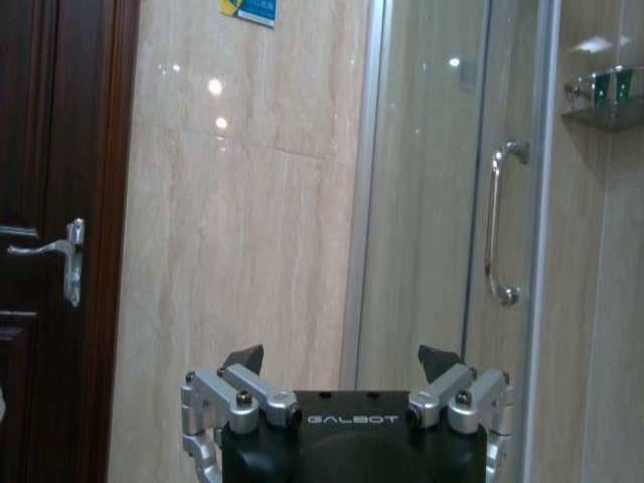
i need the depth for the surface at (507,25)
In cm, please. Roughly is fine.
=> ~44 centimetres
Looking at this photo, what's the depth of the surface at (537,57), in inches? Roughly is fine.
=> ~16 inches
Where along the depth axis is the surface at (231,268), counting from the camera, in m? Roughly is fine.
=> ~0.75 metres
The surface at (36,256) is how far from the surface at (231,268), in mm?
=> ~441 millimetres
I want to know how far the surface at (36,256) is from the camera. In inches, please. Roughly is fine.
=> ~29 inches
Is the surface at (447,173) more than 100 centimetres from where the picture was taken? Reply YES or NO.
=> NO
